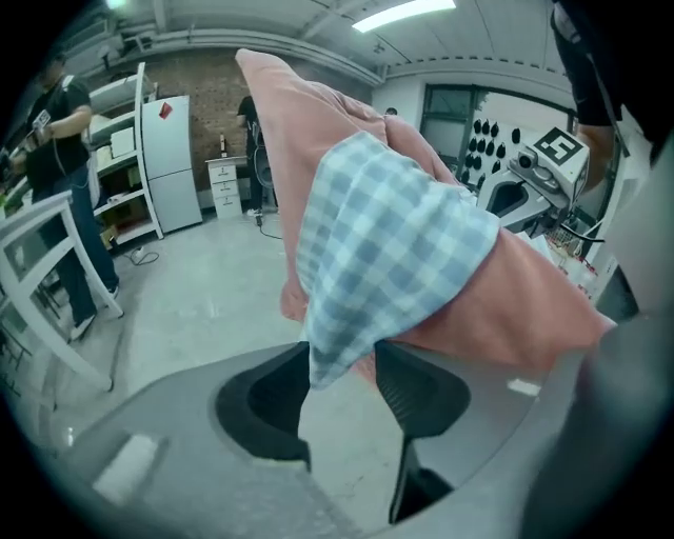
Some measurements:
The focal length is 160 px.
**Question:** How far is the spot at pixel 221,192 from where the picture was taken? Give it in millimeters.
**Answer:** 1586 mm.

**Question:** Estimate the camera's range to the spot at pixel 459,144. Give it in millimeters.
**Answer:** 1978 mm.

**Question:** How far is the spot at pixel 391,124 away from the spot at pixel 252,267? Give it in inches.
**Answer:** 43.3 in.

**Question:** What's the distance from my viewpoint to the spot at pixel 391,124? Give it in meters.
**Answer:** 0.462 m.

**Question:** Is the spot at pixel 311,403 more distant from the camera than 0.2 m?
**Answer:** Yes.

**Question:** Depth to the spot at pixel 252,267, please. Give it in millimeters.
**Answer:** 1001 mm.

